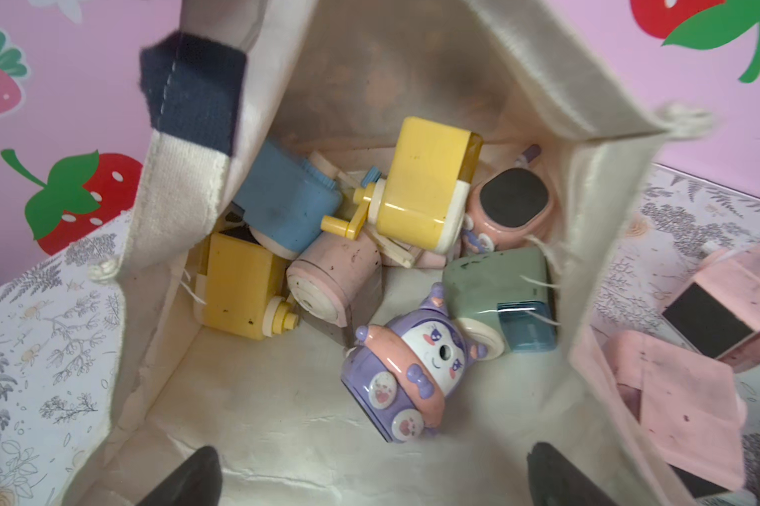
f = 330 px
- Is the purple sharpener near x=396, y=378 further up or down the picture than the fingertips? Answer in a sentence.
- In the picture, the purple sharpener near x=396, y=378 appears further up.
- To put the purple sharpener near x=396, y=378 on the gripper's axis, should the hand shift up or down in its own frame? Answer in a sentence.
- Go down.
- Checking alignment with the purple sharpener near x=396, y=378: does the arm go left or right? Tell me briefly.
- right
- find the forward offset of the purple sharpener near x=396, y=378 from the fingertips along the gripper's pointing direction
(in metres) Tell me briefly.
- About 0.091 metres along the axis.
